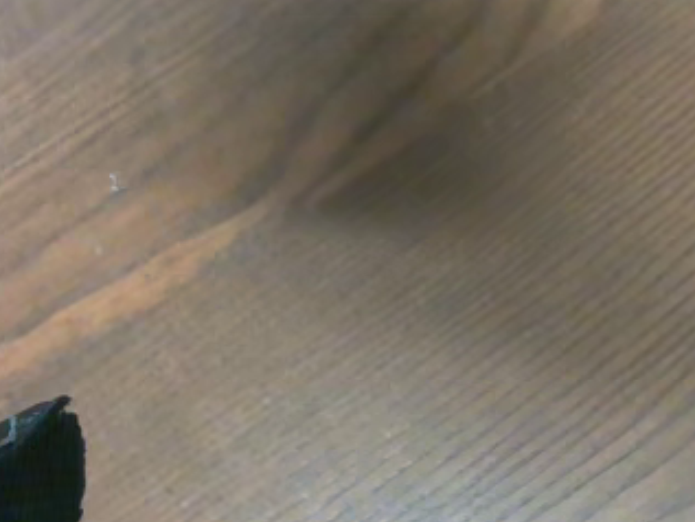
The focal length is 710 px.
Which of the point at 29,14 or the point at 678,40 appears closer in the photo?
the point at 678,40

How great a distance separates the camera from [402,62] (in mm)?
288

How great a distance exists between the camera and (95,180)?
1.001 ft

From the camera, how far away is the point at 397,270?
27.3cm

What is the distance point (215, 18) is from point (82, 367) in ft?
0.504

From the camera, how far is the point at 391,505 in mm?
259

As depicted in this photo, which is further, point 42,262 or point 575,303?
point 42,262

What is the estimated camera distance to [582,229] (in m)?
0.262

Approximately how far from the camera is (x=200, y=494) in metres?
0.274

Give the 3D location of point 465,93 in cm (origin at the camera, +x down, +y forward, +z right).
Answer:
(-6.8, 28.0, 4.8)

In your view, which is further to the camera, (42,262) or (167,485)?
(42,262)

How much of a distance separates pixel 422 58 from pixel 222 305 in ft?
0.418

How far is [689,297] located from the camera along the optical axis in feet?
0.821

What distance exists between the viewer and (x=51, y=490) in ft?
0.308

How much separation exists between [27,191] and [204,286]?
9.0 centimetres

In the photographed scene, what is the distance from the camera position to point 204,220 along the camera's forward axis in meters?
0.292

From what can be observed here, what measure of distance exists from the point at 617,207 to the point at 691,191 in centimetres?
2.9

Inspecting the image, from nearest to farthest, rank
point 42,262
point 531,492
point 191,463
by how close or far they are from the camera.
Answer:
point 531,492, point 191,463, point 42,262

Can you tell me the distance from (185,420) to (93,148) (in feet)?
0.394

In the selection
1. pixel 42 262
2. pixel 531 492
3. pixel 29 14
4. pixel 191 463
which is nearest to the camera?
pixel 531 492

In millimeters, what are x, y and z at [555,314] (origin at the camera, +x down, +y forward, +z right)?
(20, 259, 77)

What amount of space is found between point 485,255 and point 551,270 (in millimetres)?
25

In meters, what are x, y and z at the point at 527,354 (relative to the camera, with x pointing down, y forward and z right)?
(0.034, 0.259, 0.066)
